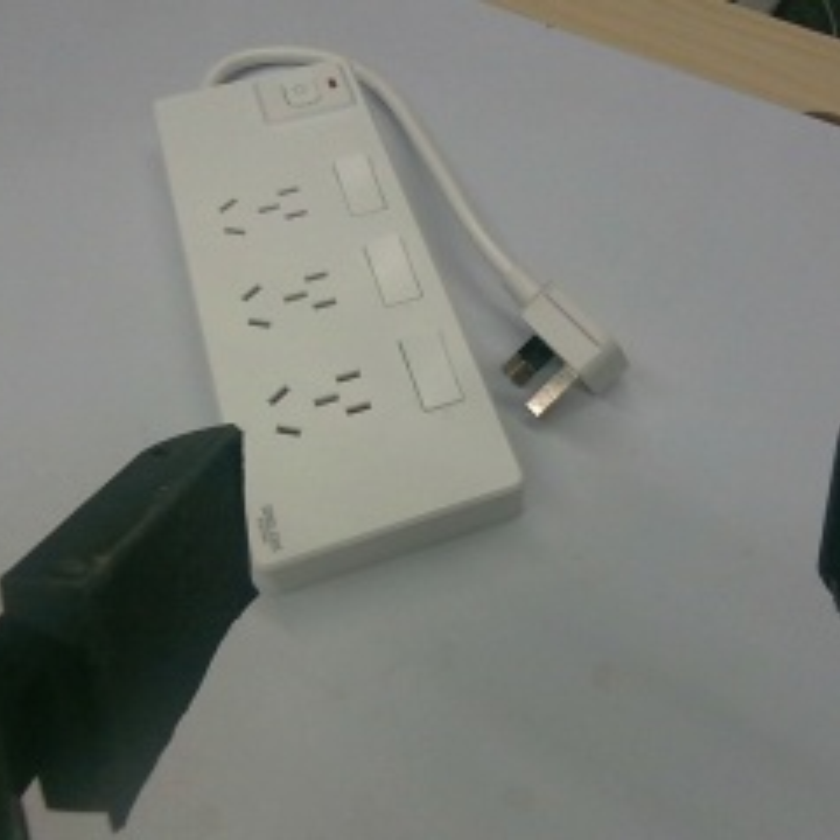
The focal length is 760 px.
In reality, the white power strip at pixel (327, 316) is 8.4 cm wide.
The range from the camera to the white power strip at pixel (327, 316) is 26.4 cm.
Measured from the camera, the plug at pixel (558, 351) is 25.1 cm away.
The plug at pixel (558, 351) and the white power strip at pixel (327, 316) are 8.1 cm apart.
